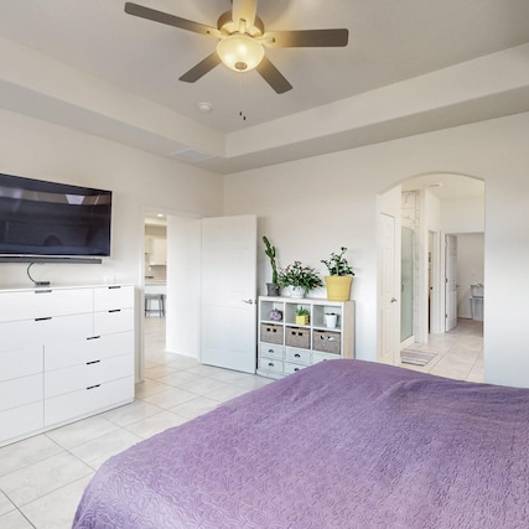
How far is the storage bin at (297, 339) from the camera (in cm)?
410.9
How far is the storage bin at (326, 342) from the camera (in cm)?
391.0
